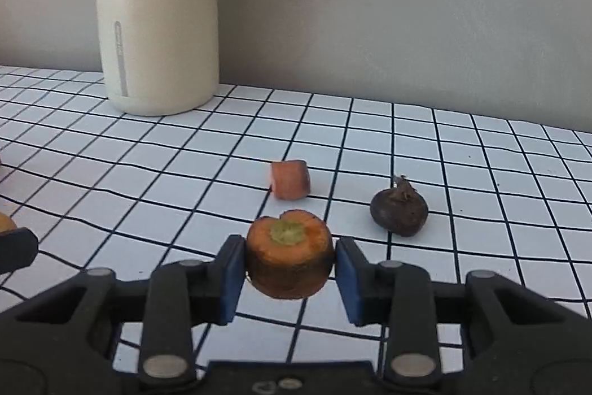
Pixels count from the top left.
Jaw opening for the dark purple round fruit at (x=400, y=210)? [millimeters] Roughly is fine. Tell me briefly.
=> Just about 35 mm.
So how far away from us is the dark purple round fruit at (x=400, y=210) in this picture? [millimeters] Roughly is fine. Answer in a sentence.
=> It's about 277 mm away.
